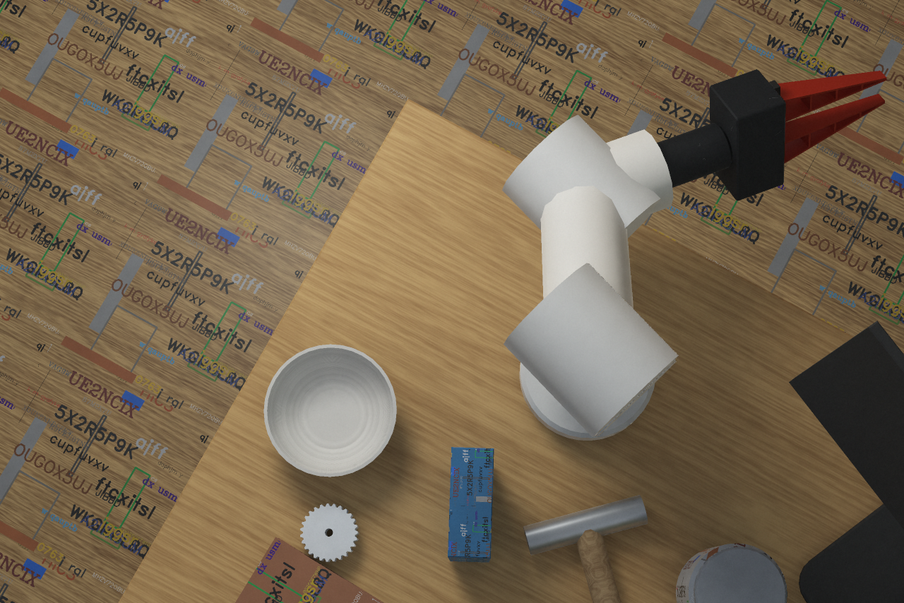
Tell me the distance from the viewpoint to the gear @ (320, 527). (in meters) 1.63 m
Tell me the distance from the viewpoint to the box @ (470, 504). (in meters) 1.49 m
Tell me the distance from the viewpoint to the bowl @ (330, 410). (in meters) 1.67 m
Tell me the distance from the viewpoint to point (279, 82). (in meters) 2.40 m
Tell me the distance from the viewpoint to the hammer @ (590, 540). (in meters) 1.62 m
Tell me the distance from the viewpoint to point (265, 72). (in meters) 2.40 m
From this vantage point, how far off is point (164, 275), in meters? 2.35 m
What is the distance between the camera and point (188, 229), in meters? 2.36 m
